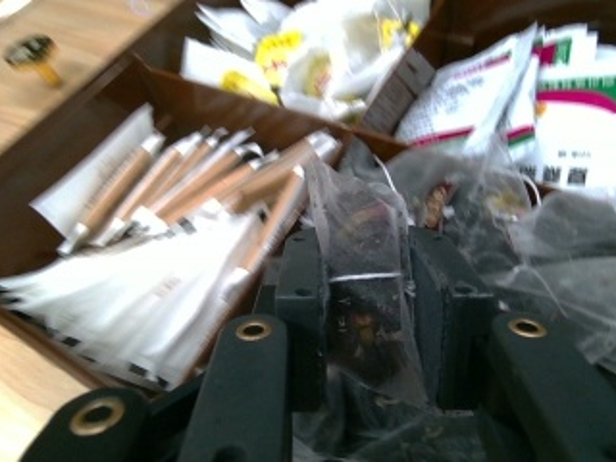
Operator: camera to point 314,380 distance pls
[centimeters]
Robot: 7.5 centimetres
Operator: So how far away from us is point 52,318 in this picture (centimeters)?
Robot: 14.5 centimetres
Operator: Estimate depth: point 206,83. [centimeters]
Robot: 20.2 centimetres
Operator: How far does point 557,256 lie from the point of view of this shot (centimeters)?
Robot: 13.3 centimetres
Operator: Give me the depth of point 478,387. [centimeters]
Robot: 7.5 centimetres
